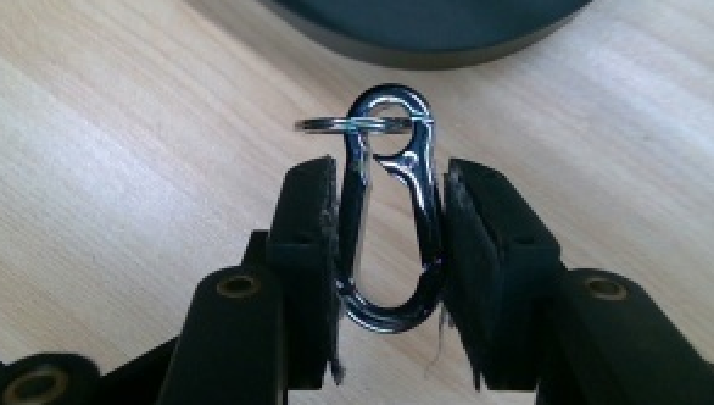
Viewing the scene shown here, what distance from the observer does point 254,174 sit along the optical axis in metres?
0.183

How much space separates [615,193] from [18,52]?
0.702 feet

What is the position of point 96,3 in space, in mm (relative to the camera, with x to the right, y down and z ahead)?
(-93, -71, 184)

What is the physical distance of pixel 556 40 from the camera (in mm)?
173

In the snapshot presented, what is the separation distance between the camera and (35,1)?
186 mm

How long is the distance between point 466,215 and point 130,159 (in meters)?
0.140

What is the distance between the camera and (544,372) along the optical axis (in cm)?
7.7

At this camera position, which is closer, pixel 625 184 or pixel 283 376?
pixel 283 376

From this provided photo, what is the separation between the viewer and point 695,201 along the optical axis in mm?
172

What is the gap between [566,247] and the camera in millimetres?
176

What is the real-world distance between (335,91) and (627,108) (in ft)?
0.315

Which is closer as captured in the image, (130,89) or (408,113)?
(408,113)

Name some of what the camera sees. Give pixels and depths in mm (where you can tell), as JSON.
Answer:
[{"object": "shiny metal carabiner clip", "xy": [393, 211], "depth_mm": 180}, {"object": "small key ring", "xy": [332, 123]}]

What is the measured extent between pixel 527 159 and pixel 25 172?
0.177 m

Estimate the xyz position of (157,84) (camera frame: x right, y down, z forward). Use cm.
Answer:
(-7.0, -4.2, 18.4)

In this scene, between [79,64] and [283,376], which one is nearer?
[283,376]

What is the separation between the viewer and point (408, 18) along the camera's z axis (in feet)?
0.577

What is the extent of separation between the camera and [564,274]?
7.5 centimetres
